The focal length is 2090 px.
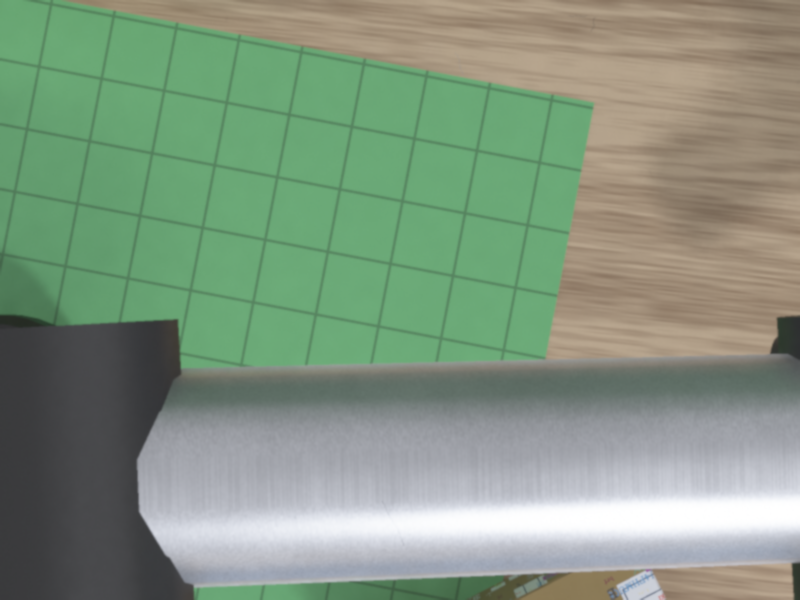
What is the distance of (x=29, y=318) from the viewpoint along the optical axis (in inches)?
33.69

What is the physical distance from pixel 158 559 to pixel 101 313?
0.422m

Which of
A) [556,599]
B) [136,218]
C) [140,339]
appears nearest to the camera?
[140,339]

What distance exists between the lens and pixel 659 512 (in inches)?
19.14

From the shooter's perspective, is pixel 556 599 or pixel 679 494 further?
pixel 556 599

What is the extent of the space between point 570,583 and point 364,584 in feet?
0.341

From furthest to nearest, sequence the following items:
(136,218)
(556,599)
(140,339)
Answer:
(136,218) > (556,599) > (140,339)

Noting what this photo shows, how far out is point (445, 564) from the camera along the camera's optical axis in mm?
487

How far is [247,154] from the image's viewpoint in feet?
2.890

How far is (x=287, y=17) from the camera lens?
2.893 ft

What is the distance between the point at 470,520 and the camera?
0.479 metres

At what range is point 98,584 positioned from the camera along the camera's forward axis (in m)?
0.457

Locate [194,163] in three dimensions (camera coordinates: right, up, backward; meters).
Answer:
(-0.087, 0.058, -0.881)

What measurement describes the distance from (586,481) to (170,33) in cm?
45.1

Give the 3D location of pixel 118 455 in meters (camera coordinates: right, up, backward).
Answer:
(-0.062, -0.034, -0.460)

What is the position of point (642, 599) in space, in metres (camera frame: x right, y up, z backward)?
(0.095, -0.117, -0.816)

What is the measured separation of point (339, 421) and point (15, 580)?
3.17 inches

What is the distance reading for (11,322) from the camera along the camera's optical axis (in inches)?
33.33

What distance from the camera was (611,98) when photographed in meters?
0.882

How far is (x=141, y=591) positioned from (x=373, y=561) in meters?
0.055

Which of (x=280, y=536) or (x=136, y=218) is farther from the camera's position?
(x=136, y=218)

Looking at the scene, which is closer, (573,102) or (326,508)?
(326,508)

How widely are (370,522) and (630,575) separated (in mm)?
359
